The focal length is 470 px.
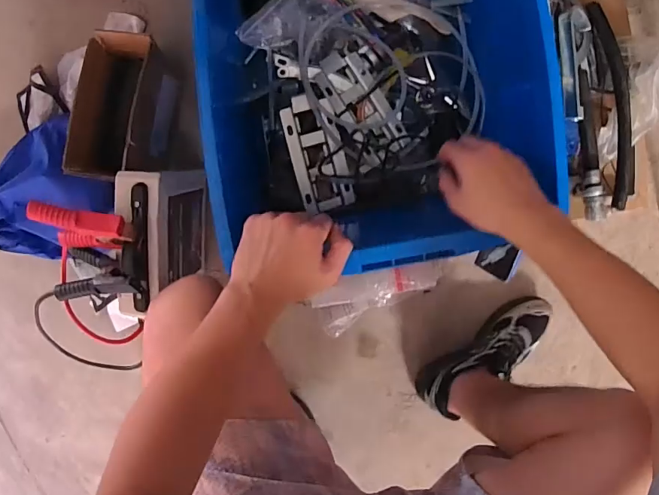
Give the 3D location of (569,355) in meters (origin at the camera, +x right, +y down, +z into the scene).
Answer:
(0.525, 0.259, 0.923)

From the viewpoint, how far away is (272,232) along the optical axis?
18.55 inches

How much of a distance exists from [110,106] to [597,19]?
88.8 centimetres

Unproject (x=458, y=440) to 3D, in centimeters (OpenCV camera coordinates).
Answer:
(26.7, 43.2, 93.2)

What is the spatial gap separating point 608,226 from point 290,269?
2.413ft

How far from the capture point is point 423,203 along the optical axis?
77.7 cm

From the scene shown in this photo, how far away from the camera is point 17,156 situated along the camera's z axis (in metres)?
0.69

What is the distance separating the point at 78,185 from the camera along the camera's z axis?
71.4 centimetres

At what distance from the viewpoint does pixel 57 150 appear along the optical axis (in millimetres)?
707

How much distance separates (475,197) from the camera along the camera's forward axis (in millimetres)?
472

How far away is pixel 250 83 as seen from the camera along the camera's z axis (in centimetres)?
72.9

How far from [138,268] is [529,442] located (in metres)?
0.53

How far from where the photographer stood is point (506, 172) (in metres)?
0.46

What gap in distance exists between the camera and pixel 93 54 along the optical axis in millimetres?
583

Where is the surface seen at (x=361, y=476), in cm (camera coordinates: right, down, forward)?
(5.6, 50.9, 93.9)
